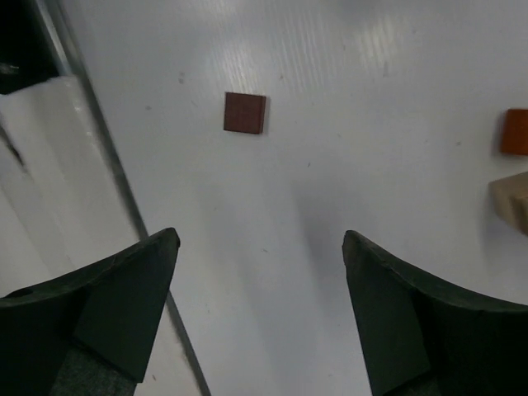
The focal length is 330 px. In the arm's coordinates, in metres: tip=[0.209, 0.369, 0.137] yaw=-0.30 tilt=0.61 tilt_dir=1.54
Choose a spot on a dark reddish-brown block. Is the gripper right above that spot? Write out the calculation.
Dark reddish-brown block: at (244, 109)
Spot straight below the gripper: (294, 176)
Error right in the image ~ -0.037 m
Error up in the image ~ 0.055 m
Image right, in the arm's axes = (cos(yaw), sin(yaw)) = (cos(-0.30), sin(-0.30)) = (0.955, -0.296)
Image up, in the arm's axes = (-sin(yaw), cos(yaw)) = (0.296, 0.955)
Move = error right * image right + error up * image up = -0.037 * (0.955, -0.296) + 0.055 * (0.296, 0.955) = (-0.019, 0.063) m
Goal = tip + move = (0.209, 0.369) + (-0.019, 0.063) = (0.190, 0.432) m
Length of the move = sqrt((-0.019)**2 + 0.063**2) = 0.066 m
Lined up (within 0.02 m)? 0.066 >= 0.02, so no
